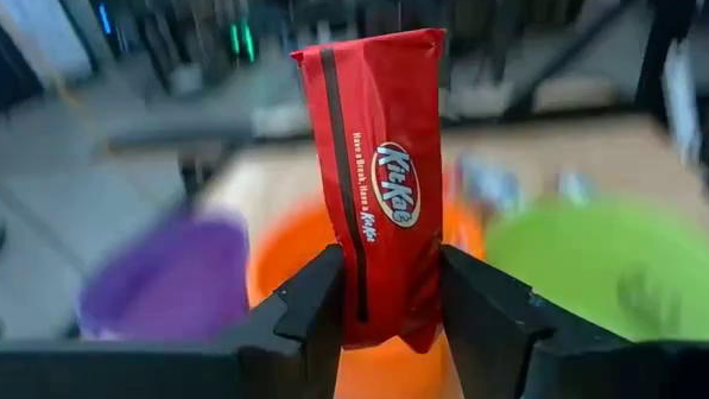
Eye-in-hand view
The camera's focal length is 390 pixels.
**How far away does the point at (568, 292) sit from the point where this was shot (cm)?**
33.8 centimeters from the camera.

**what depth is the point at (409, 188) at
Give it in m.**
I'd say 0.089 meters.

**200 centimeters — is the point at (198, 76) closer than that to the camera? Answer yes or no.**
no

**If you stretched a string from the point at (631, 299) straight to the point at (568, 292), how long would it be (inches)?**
Somewhere around 1.8 inches.

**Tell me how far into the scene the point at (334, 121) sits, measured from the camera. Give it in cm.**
Roughly 8.8 centimeters.

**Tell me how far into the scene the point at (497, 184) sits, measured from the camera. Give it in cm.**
Roughly 53.4 centimeters from the viewpoint.

